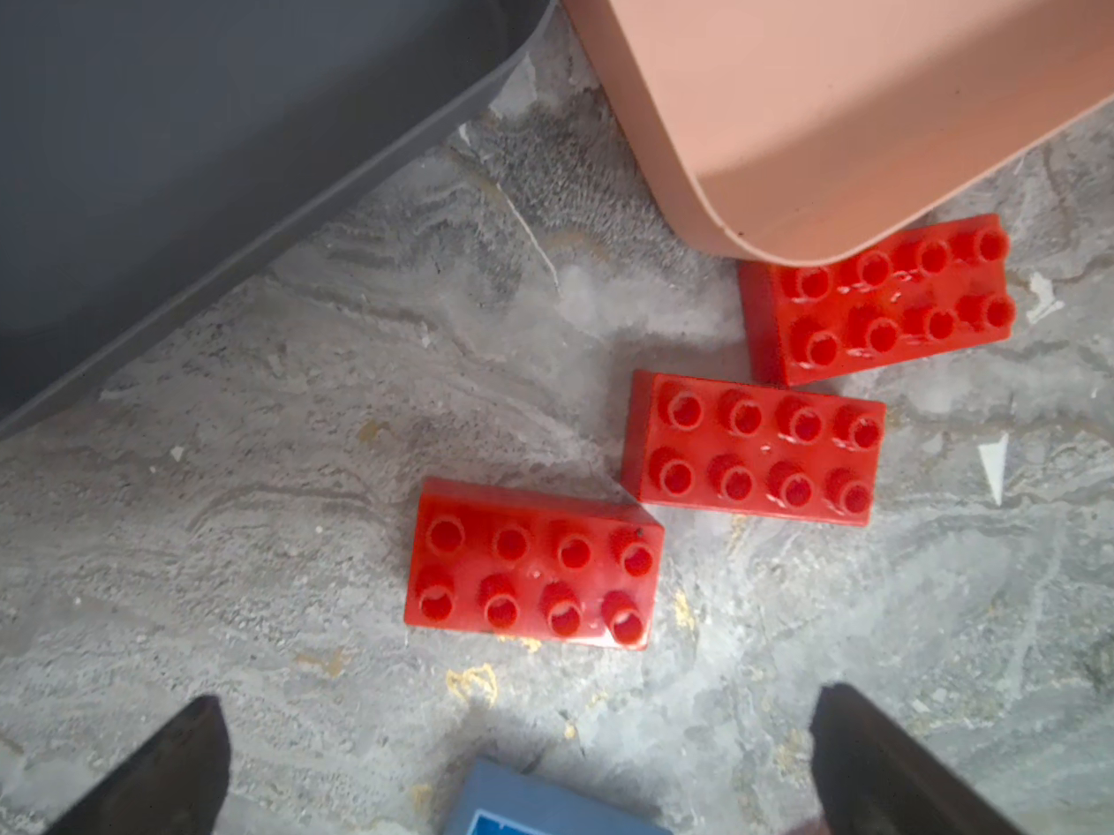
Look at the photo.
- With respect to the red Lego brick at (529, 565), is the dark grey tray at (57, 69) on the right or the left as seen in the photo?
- Left
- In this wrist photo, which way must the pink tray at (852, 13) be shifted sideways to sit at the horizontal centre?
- Left
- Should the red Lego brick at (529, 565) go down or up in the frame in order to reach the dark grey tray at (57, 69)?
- Up
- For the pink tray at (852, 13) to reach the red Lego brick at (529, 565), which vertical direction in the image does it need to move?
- Down
